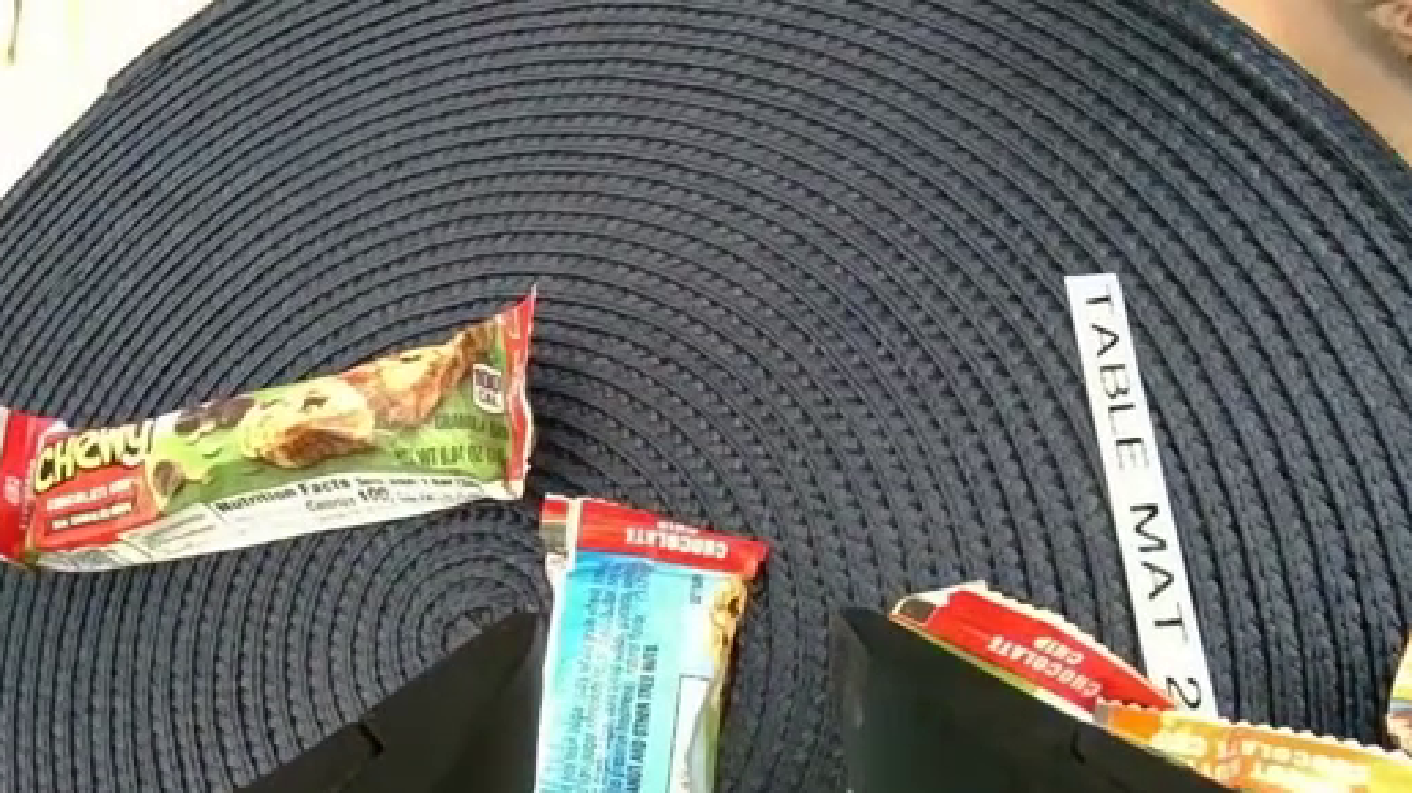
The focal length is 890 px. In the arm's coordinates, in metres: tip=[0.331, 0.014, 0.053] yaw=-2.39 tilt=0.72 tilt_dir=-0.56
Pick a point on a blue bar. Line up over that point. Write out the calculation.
Blue bar: at (633, 739)
Where the gripper would land: (733, 701)
Gap right in the image ~ -0.016 m
Gap up in the image ~ -0.007 m
Image right, in the arm's axes = (cos(yaw), sin(yaw)) = (cos(-2.39), sin(-2.39)) = (-0.731, -0.683)
Image up, in the arm's axes = (-sin(yaw), cos(yaw)) = (0.683, -0.731)
Move = gap right * image right + gap up * image up = -0.016 * (-0.731, -0.683) + (-0.007) * (0.683, -0.731) = (0.007, 0.016) m
Goal = tip + move = (0.331, 0.014) + (0.007, 0.016) = (0.338, 0.030) m
Length of the move = sqrt(0.007**2 + 0.016**2) = 0.017 m
Already lined up (within 0.02 m)? 0.017 < 0.02, so yes
